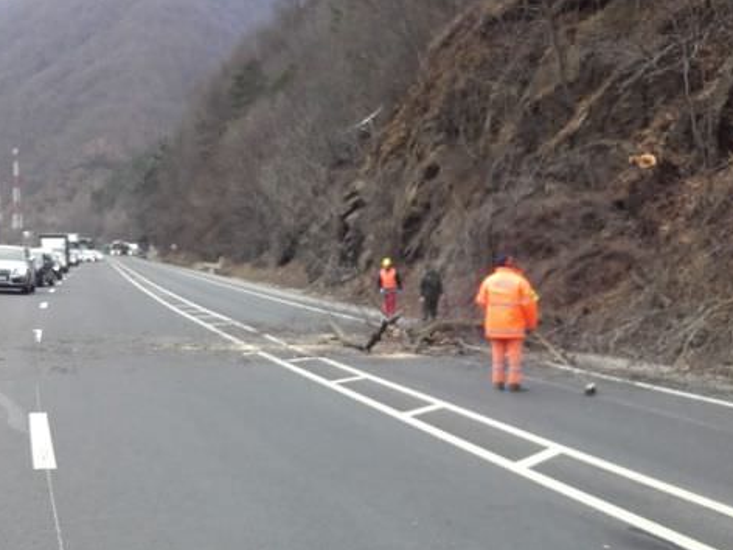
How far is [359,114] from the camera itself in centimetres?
5427

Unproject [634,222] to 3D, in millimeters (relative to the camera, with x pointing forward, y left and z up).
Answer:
(22570, -5967, 1161)

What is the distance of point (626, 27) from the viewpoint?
27.7m

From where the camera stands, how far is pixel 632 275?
19.9 metres

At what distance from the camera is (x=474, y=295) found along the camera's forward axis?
22.5 metres

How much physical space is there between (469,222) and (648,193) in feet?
17.6

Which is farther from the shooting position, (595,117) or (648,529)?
(595,117)

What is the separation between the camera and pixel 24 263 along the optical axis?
1385 inches

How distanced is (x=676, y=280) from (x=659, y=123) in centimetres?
748

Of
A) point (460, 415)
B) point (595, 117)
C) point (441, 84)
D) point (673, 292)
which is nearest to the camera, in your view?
point (460, 415)

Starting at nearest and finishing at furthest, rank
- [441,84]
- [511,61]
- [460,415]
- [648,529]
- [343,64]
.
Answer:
[648,529] < [460,415] < [511,61] < [441,84] < [343,64]

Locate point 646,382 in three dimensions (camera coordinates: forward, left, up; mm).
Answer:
(13367, -3703, -1427)

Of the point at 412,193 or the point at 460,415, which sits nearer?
the point at 460,415

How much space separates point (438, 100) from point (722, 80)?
16875 mm

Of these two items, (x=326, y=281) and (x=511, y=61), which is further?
(x=326, y=281)

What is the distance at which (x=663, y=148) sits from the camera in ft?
77.0

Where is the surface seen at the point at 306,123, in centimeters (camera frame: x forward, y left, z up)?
(6158, 354, 902)

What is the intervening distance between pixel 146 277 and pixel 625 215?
3895 cm

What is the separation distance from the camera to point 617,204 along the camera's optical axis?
2355cm

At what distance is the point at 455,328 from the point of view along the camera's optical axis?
1877cm

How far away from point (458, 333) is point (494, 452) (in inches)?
407

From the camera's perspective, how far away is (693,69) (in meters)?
23.8

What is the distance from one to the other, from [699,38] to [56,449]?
19815mm
